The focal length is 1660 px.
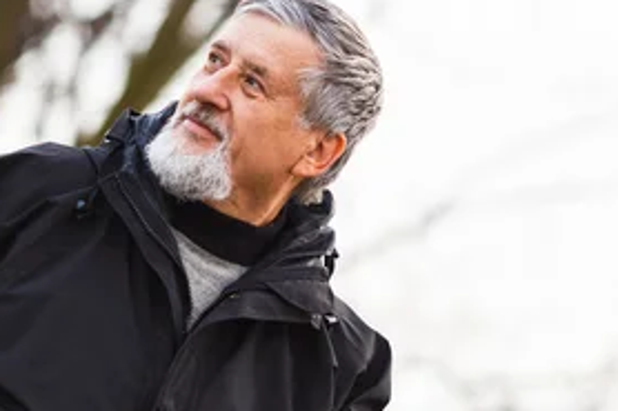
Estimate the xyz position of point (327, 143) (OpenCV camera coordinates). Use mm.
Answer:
(38, -126, 3382)

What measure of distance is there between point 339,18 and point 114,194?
667 mm

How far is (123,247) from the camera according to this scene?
296 cm

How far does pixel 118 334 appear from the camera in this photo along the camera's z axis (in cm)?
285

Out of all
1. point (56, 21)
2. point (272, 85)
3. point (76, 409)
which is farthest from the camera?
point (56, 21)

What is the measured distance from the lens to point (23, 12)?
6.43 m

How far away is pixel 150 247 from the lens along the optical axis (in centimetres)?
292

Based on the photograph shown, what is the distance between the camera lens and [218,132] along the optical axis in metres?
3.19

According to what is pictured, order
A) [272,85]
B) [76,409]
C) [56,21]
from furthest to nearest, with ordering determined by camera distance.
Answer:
[56,21] > [272,85] > [76,409]

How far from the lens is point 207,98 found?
323cm

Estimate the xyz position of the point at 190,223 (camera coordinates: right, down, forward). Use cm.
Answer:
(-22, 3, 308)

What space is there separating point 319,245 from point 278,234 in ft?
0.27

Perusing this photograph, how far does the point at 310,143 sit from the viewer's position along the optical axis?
3332 millimetres

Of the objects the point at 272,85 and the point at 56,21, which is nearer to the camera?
the point at 272,85

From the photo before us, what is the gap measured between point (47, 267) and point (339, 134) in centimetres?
76

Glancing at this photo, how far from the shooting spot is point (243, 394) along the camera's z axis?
9.41ft

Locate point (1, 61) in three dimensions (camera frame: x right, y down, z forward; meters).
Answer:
(-1.19, -0.56, 6.43)

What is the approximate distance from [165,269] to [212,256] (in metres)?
0.19

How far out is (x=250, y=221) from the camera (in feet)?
10.5

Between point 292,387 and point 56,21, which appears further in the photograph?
point 56,21

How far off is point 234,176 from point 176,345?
0.42 metres

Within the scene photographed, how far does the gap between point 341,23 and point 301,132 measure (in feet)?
0.79

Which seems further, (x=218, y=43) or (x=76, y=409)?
(x=218, y=43)
